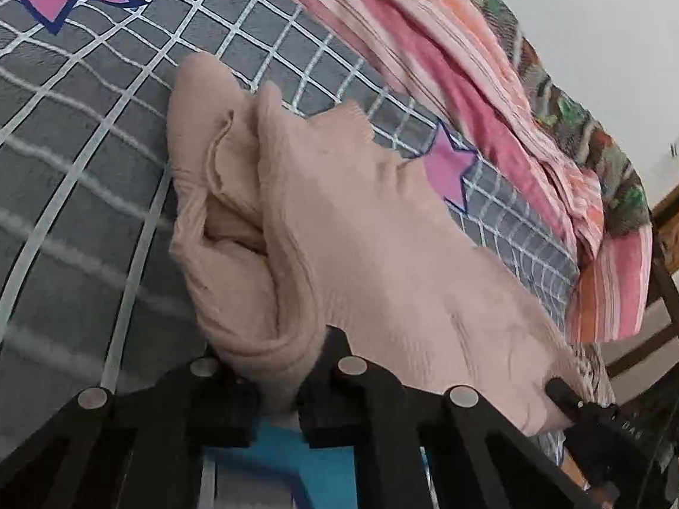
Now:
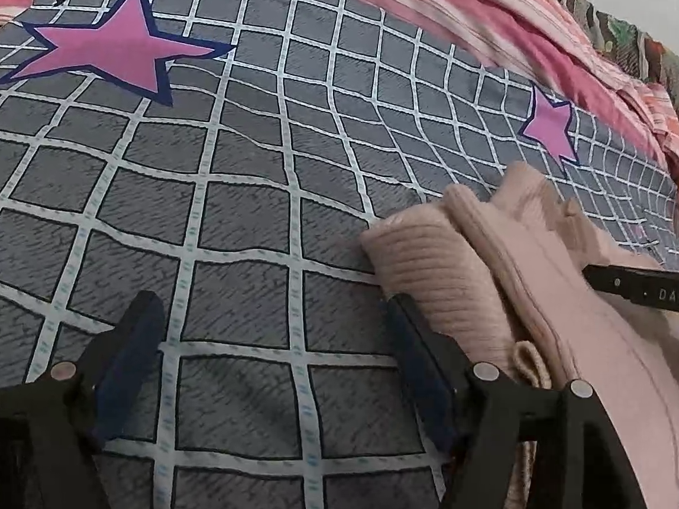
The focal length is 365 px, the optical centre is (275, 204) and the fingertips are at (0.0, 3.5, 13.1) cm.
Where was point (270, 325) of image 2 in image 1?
[28, 207]
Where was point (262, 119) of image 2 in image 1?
[126, 66]
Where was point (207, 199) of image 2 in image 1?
[36, 107]
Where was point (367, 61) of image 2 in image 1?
[262, 49]
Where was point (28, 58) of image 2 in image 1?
out of view
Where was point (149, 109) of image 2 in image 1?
[37, 33]
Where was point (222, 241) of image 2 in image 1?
[29, 137]
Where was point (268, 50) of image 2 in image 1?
[174, 14]
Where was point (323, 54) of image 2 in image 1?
[223, 30]
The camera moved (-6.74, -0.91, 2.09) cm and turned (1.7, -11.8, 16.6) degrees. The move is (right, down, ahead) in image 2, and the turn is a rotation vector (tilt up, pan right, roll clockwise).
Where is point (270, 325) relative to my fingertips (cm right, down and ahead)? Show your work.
Match in image 1: (28, 207)
Lens distortion: too large to triangulate
Estimated depth ~ 11.3 cm
Right of the camera ~ -0.2 cm
Down from the camera ~ 3.9 cm
From the fingertips = (right, down, depth) - fingertips = (-0.2, 3.9, 11.3) - (0.0, 3.5, 13.1) = (-0.2, 0.4, -1.8) cm
Between the fingers? yes
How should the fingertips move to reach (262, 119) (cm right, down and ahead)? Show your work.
Match in image 1: (126, 66)
Lens distortion: too large to triangulate
Estimated depth ~ 21.6 cm
Right of the camera = (x - centre x) * depth / focal length = (262 - 275) * 21.6 / 365 = -0.8 cm
Down from the camera = (y - centre y) * depth / focal length = (119 - 204) * 21.6 / 365 = -5.0 cm
From the fingertips = (right, down, depth) - fingertips = (-0.8, -5.0, 21.6) - (0.0, 3.5, 13.1) = (-0.8, -8.5, 8.5) cm
Between the fingers? no
